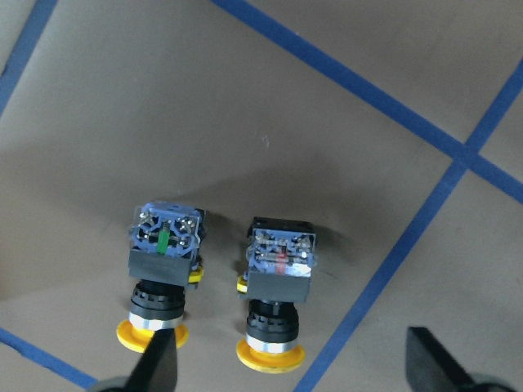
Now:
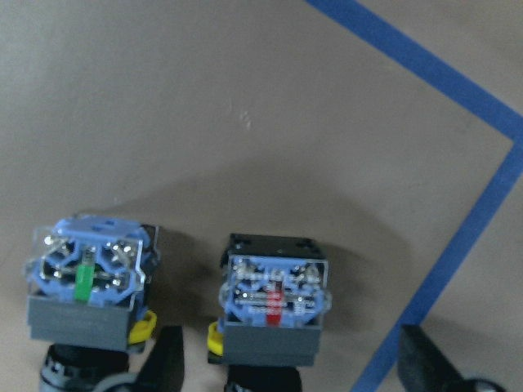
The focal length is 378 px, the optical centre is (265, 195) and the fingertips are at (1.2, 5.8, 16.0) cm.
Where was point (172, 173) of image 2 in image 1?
[216, 175]
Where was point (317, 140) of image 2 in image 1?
[314, 155]
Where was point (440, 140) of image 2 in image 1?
[399, 157]
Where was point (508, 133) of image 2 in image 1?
[449, 153]
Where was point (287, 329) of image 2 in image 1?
[288, 276]
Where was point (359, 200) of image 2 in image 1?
[342, 197]
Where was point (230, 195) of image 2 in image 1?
[254, 191]
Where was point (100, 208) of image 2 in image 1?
[169, 197]
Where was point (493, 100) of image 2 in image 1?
[438, 130]
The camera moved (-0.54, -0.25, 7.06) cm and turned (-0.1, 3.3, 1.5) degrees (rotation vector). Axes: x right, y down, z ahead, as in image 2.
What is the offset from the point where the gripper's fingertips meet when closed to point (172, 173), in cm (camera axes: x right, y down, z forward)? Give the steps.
In image 1: (216, 175)
Lens distortion: small
Corrected for the turn = (216, 175) rotated by (0.1, -3.3, -1.5) degrees = (193, 176)
Parallax in x = 193 − 172 = 21 px
Pixels from centre = 193 − 265 = -72 px
Depth = (focal length × move right − pixels from centre × move ahead) ÷ parallax = (378 × (-0.54) − (-72) × 7.06) ÷ 21 = (-204.12 − (-508.32)) ÷ 21 = 304.2 ÷ 21 = 14.5 cm
Right of the camera = (x − centre x) × depth ÷ focal length = (172 − 265) × 14.5 ÷ 378 = -3.6 cm
Down from the camera = (y − centre y) × depth ÷ focal length = (173 − 195) × 14.5 ÷ 378 = -0.8 cm
From the fingertips = (right, down, depth) − fingertips = (-3.6, -0.8, 14.5) − (1.2, 5.8, 16.0) = (-4.8, -6.6, -1.5) cm
Between the fingers? no
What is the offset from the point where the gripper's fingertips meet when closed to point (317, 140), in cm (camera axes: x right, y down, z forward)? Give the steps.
In image 1: (314, 155)
Lens distortion: small
Corrected for the turn = (314, 155) rotated by (0.1, -3.3, -1.5) degrees = (291, 154)
Parallax in x = 291 − 317 = -26 px
Pixels from centre = 291 − 265 = 26 px
Depth = (focal length × move right − pixels from centre × move ahead) ÷ parallax = (378 × (-0.54) − 26 × 7.06) ÷ (-26) = (-204.12 − 183.56) ÷ (-26) = -387.68 ÷ (-26) = 14.9 cm
Right of the camera = (x − centre x) × depth ÷ focal length = (317 − 265) × 14.9 ÷ 378 = 2.0 cm
Down from the camera = (y − centre y) × depth ÷ focal length = (140 − 195) × 14.9 ÷ 378 = -2.2 cm
From the fingertips = (right, down, depth) − fingertips = (2.0, -2.2, 14.9) − (1.2, 5.8, 16.0) = (0.8, -8.0, -1.1) cm
Between the fingers? no
